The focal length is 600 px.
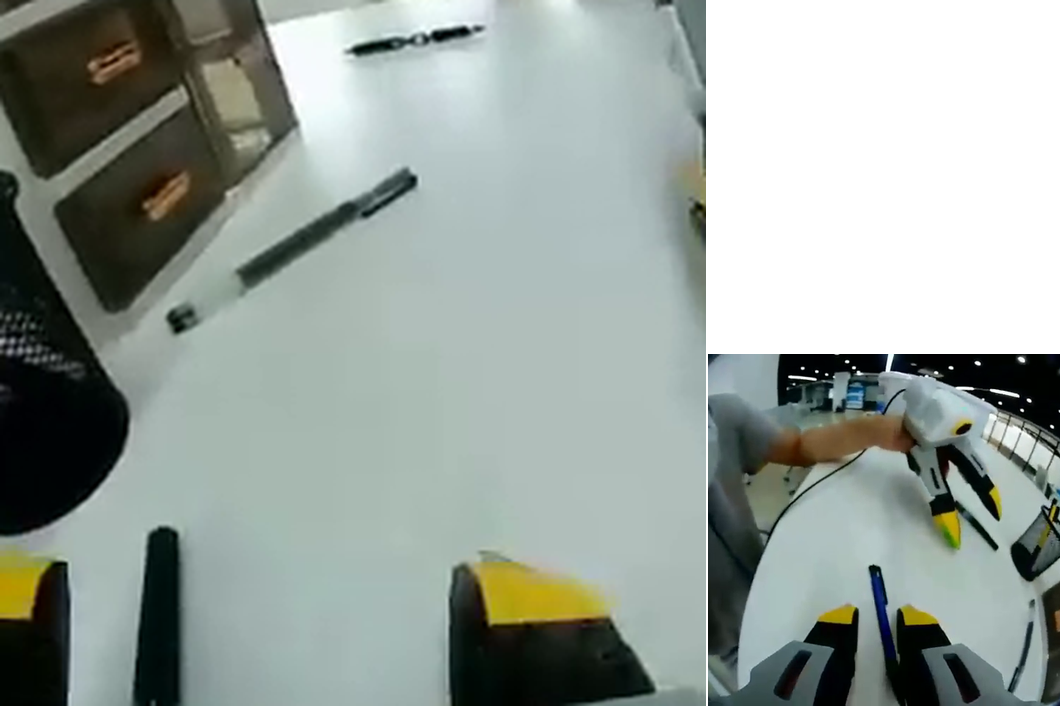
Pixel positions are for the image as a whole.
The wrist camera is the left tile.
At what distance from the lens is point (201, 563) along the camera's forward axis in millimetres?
156

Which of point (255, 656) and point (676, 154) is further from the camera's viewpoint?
point (676, 154)

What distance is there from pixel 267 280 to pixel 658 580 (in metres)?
0.20

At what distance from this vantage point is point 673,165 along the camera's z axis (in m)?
0.25

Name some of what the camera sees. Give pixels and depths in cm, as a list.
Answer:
- white desk (504, 387): 18.0 cm

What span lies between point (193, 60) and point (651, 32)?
1.304 ft

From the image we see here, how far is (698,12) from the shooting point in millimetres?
130

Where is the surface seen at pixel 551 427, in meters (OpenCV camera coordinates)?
(0.057, 0.022, 0.164)

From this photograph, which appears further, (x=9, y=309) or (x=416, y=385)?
(x=416, y=385)

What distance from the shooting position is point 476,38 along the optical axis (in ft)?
1.67

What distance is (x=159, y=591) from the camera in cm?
14.2

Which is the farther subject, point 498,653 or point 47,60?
point 47,60

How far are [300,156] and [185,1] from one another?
0.421 feet

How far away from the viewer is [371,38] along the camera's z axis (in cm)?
61.5

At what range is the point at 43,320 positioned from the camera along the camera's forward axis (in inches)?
6.51

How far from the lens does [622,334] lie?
182mm

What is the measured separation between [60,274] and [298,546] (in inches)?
6.03

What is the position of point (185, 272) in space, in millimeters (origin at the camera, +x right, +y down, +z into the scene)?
(-83, -39, 285)
